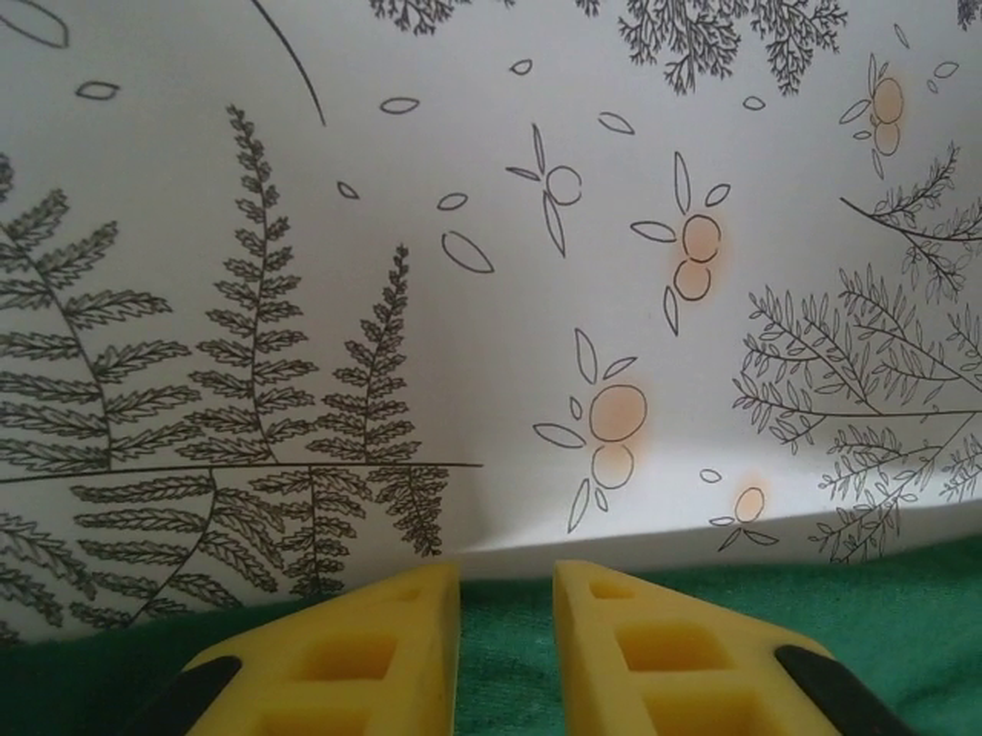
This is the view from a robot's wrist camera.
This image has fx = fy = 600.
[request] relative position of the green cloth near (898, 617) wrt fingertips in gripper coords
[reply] 94 millimeters right, 43 millimeters down and 32 millimeters forward.
